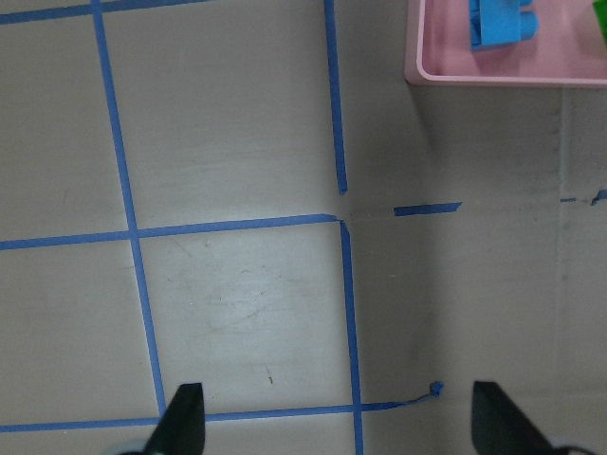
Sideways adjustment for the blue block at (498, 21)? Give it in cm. right: 17
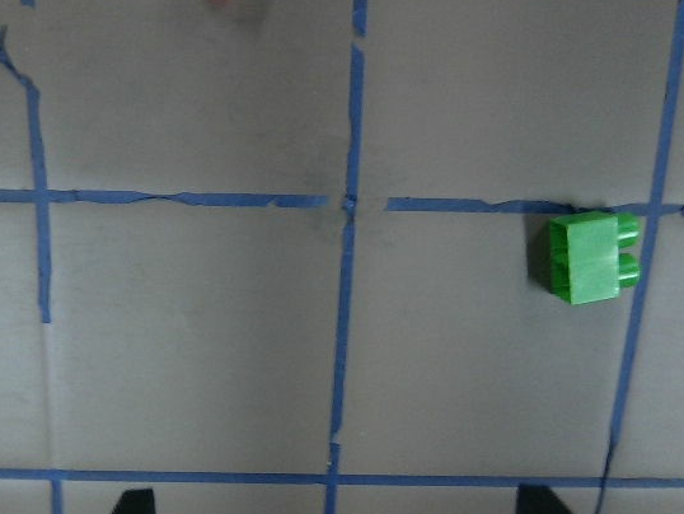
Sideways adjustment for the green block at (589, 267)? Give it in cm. right: 21
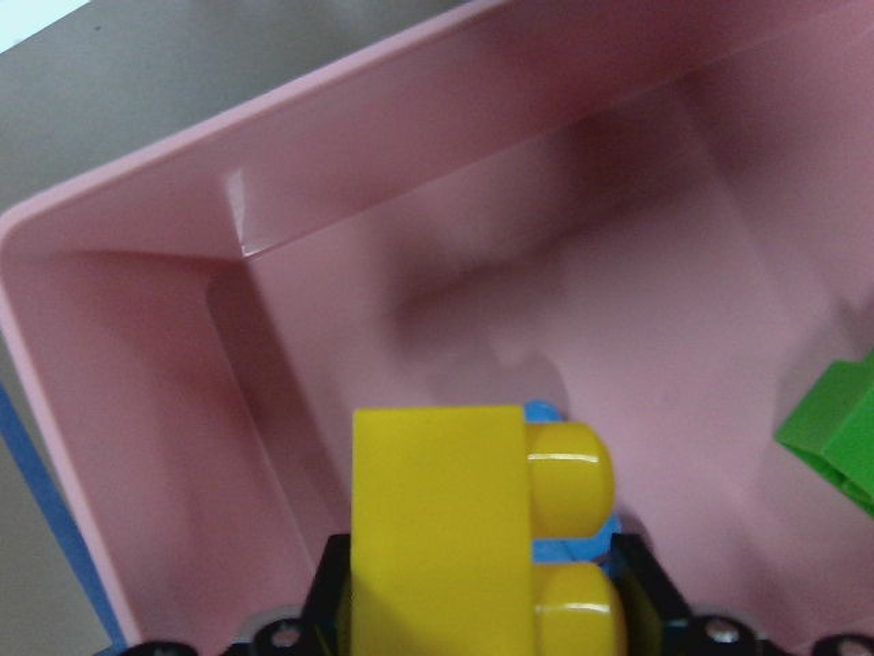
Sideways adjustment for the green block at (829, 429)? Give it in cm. right: 12
